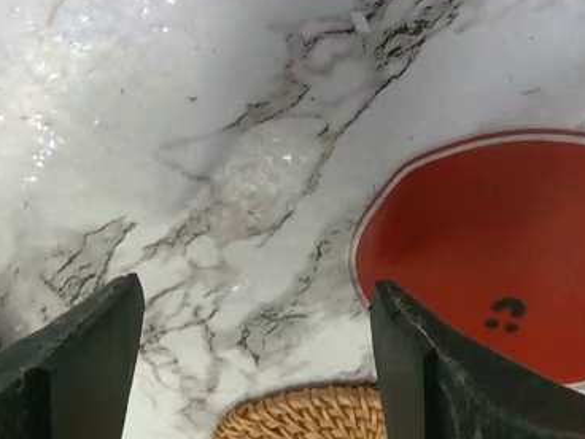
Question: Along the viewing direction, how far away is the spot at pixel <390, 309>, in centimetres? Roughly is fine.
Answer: 12 cm or so.

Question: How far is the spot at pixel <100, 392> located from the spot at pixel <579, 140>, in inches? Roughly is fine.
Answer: Around 4 in, point to point.

